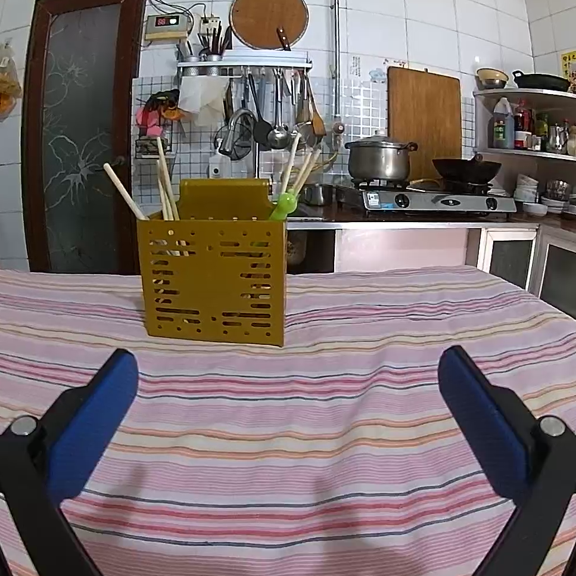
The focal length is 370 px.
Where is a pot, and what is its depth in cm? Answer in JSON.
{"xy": [379, 158], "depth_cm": 130.6}
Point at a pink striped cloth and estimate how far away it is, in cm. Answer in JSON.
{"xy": [302, 480], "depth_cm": 18.7}
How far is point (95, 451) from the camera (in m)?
0.073
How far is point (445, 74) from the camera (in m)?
1.682
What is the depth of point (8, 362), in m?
0.273
